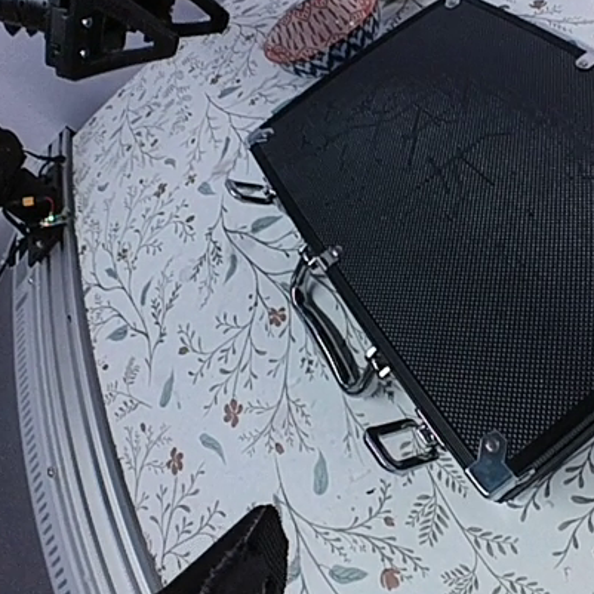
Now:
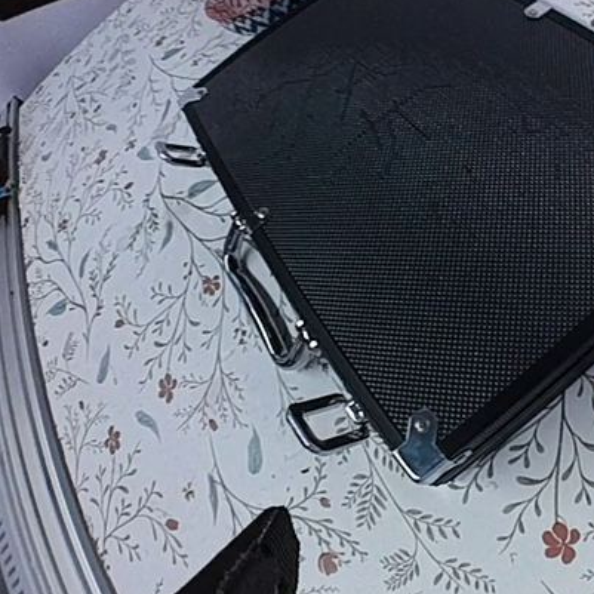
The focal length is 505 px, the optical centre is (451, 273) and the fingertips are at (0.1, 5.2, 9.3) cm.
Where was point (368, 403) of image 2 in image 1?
[442, 426]
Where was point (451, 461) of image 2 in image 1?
[517, 478]
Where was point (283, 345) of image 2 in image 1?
[350, 375]
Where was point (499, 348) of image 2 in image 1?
[562, 376]
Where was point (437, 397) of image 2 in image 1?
[506, 420]
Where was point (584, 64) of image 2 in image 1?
out of view
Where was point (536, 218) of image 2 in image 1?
out of view
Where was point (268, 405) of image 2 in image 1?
[335, 430]
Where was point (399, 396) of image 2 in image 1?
[470, 419]
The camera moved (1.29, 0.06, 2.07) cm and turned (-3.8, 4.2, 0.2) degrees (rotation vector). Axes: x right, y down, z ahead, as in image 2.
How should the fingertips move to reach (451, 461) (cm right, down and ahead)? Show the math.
Match in image 1: (517, 478)
Lens distortion: too large to triangulate
Estimated depth ~ 17.1 cm
Right of the camera ~ 0.0 cm
Down from the camera ~ 6.7 cm
Offset = (right, down, depth) - fingertips = (0.0, 6.7, 17.1) - (0.1, 5.2, 9.3) = (-0.1, 1.5, 7.8) cm
Between the fingers? no
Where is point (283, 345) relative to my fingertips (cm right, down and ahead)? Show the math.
Match in image 1: (350, 375)
Lens distortion: too large to triangulate
Estimated depth ~ 27.0 cm
Right of the camera ~ -9.4 cm
Down from the camera ~ 4.0 cm
Offset = (right, down, depth) - fingertips = (-9.4, 4.0, 27.0) - (0.1, 5.2, 9.3) = (-9.5, -1.2, 17.7) cm
Between the fingers? no
